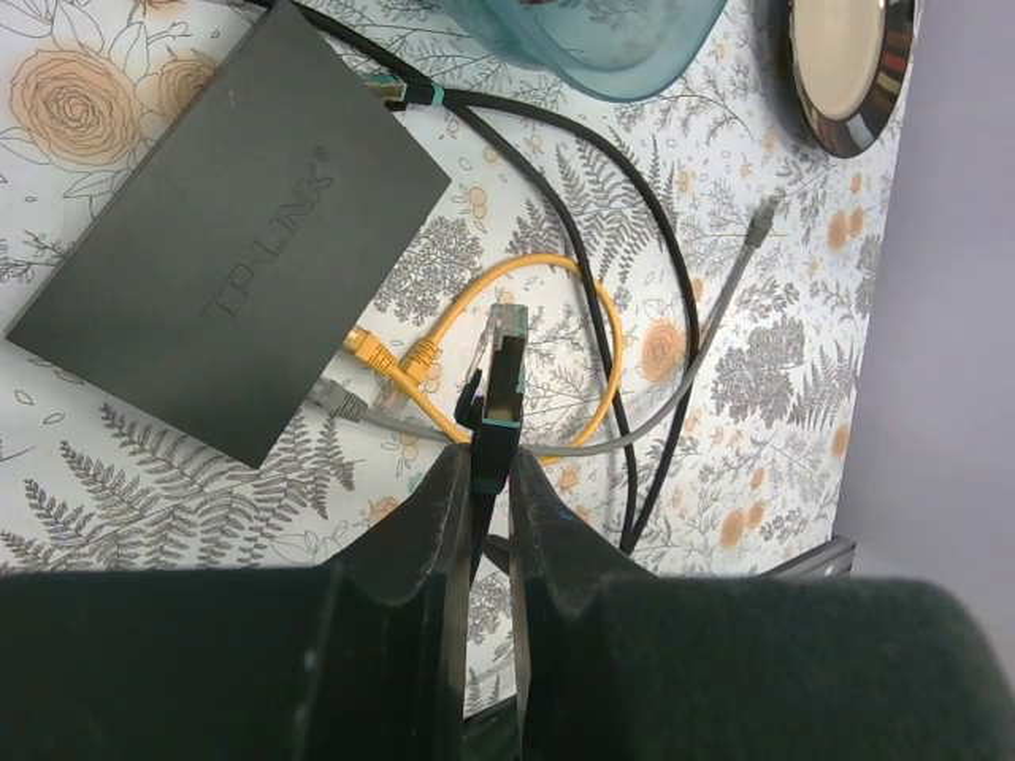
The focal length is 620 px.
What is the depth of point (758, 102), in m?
0.476
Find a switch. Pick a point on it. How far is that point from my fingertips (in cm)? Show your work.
Where the fingertips would meet: pixel (489, 461), depth ≈ 14.9 cm
Switch: pixel (224, 303), depth ≈ 24.0 cm
Forward = object depth - fingertip depth = 24.0 - 14.9 = 9.1 cm
Right of the fingertips ≈ -10.3 cm
Down from the fingertips ≈ -5.0 cm
Distance = sqrt(forward^2 + right^2 + down^2) = sqrt(9.1^2 + (-10.3)^2 + (-5.0)^2) = 14.6 cm
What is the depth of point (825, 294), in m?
0.605
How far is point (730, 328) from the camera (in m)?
0.509
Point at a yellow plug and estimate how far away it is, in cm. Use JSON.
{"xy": [373, 354], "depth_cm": 29.1}
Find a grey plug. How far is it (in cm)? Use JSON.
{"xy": [337, 398], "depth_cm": 28.4}
